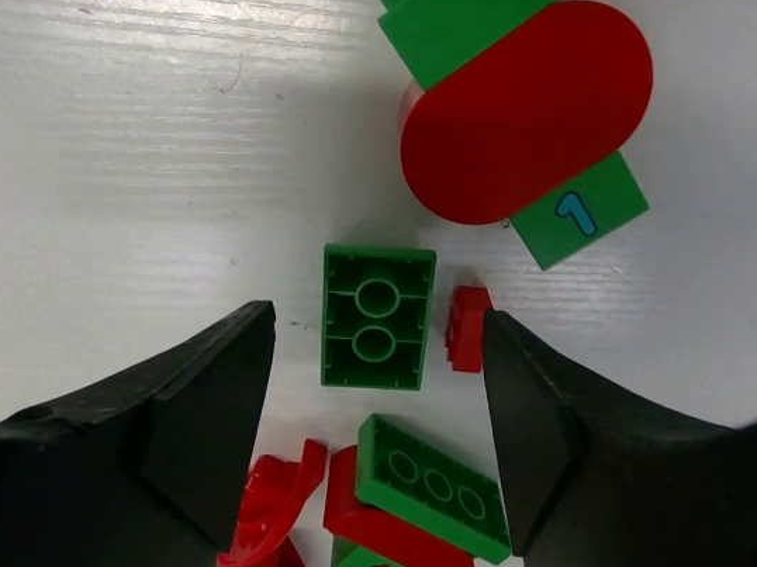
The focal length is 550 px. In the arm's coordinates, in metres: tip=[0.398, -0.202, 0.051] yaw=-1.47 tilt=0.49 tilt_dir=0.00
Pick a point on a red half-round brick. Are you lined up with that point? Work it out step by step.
Red half-round brick: pixel (555, 96)
Going straight down, the gripper lands at: (373, 297)
Error right in the image ~ 0.042 m
Error up in the image ~ 0.059 m
Image right, in the arm's axes = (cos(yaw), sin(yaw)) = (cos(-1.47), sin(-1.47)) = (0.101, -0.995)
Image up, in the arm's axes = (-sin(yaw), cos(yaw)) = (0.995, 0.101)
Move = error right * image right + error up * image up = 0.042 * (0.101, -0.995) + 0.059 * (0.995, 0.101) = (0.063, -0.036) m
Target = tip + move = (0.398, -0.202) + (0.063, -0.036) = (0.461, -0.238) m
Length of the move = sqrt(0.063**2 + (-0.036)**2) = 0.073 m
Lined up (within 0.02 m)? 0.073 >= 0.02, so no
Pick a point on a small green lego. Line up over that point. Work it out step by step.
Small green lego: pixel (598, 201)
Going straight down, the gripper lands at: (373, 297)
Error right in the image ~ 0.057 m
Error up in the image ~ 0.032 m
Image right, in the arm's axes = (cos(yaw), sin(yaw)) = (cos(-1.47), sin(-1.47)) = (0.101, -0.995)
Image up, in the arm's axes = (-sin(yaw), cos(yaw)) = (0.995, 0.101)
Move = error right * image right + error up * image up = 0.057 * (0.101, -0.995) + 0.032 * (0.995, 0.101) = (0.038, -0.053) m
Target = tip + move = (0.398, -0.202) + (0.038, -0.053) = (0.436, -0.255) m
Length of the move = sqrt(0.038**2 + (-0.053)**2) = 0.065 m
Lined up to begin with (within 0.02 m)? 0.065 >= 0.02, so no
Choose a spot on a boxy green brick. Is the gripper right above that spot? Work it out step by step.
Boxy green brick: pixel (411, 480)
Going straight down, the gripper lands at: (373, 297)
Error right in the image ~ 0.012 m
Error up in the image ~ -0.074 m
Image right, in the arm's axes = (cos(yaw), sin(yaw)) = (cos(-1.47), sin(-1.47)) = (0.101, -0.995)
Image up, in the arm's axes = (-sin(yaw), cos(yaw)) = (0.995, 0.101)
Move = error right * image right + error up * image up = 0.012 * (0.101, -0.995) + (-0.074) * (0.995, 0.101) = (-0.072, -0.019) m
Target = tip + move = (0.398, -0.202) + (-0.072, -0.019) = (0.326, -0.221) m
Length of the move = sqrt((-0.072)**2 + (-0.019)**2) = 0.074 m
Lined up (within 0.02 m)? 0.074 >= 0.02, so no
